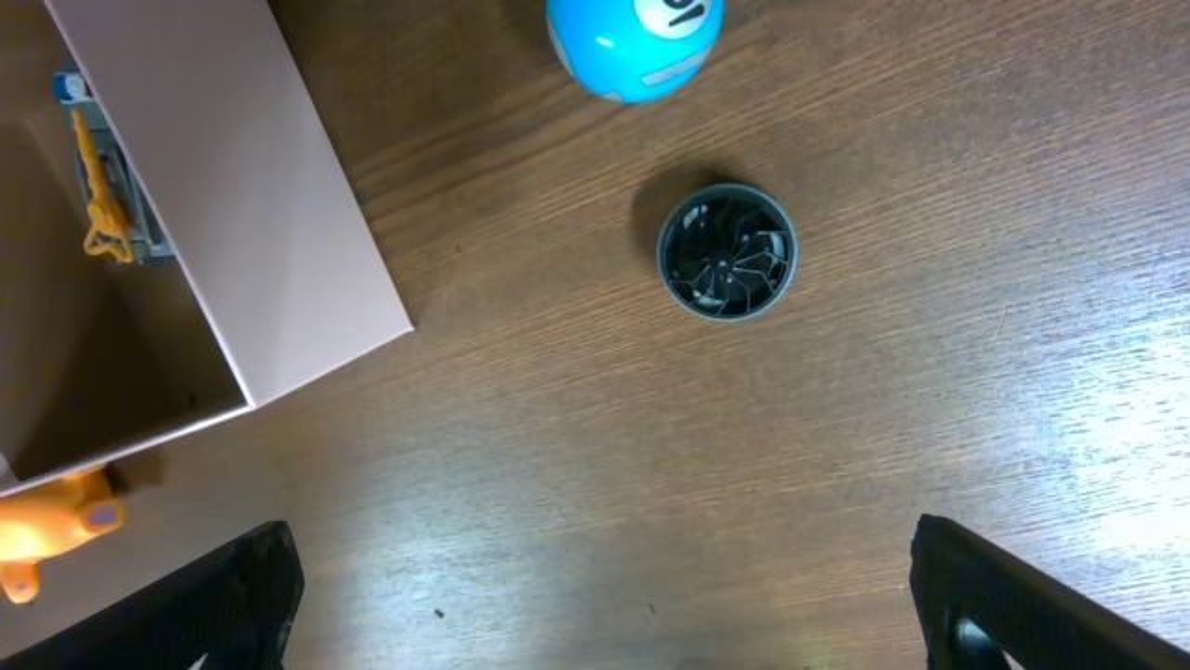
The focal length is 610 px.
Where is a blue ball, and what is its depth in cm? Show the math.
Location: (634, 45)
Endpoints: (556, 51), (709, 51)
Size in pixels = 709 - 556 = 153 px
Physical size ≈ 5.1 cm
Distance = focal length × physical size / size in pixels = 610 × 5.1 / 153 = 20.3 cm
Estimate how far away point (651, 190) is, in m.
0.257
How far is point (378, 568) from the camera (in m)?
0.371
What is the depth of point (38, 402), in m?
0.316
